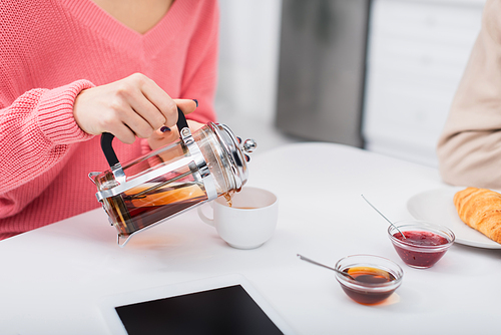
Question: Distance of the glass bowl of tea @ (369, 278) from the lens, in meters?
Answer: 0.849 m or so.

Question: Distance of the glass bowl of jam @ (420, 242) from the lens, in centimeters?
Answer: It's 92.0 cm away.

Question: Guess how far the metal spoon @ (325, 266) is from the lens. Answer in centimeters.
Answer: Maybe 85.4 cm.

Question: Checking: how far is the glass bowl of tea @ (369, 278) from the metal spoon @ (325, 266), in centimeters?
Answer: 5.3 cm or so.

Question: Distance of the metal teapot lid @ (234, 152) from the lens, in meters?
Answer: That's 0.878 m.

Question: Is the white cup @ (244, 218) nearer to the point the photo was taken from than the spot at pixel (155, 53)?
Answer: Yes.

